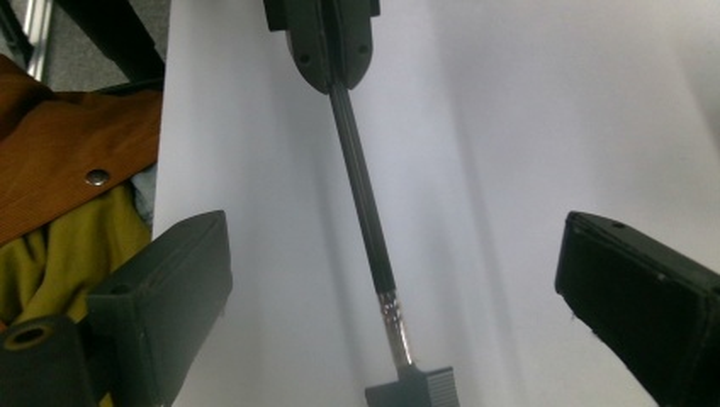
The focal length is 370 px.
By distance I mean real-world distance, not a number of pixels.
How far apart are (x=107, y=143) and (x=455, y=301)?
0.937ft

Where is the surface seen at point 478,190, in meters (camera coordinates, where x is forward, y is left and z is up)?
(0.183, -0.059, 0.006)

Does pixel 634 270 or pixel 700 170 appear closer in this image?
pixel 634 270

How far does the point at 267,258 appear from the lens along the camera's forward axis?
0.186 meters

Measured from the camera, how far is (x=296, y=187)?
193 millimetres

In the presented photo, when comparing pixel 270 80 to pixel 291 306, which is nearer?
pixel 291 306

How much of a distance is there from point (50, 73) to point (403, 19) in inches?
51.79

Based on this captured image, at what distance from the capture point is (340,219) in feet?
0.613

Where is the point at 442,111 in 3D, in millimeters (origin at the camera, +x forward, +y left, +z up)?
(196, -44, 49)

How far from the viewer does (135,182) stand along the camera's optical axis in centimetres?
28.2

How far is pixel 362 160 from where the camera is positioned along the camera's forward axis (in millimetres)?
109

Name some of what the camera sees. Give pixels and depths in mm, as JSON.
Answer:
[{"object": "handle", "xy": [360, 185], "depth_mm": 106}]

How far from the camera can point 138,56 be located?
43.1 centimetres

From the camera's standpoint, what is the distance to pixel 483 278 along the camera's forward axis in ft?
0.568

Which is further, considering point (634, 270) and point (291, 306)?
point (291, 306)

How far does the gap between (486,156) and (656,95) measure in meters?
0.092

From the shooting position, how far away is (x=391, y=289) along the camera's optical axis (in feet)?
0.337

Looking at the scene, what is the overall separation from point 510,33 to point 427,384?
0.189 meters
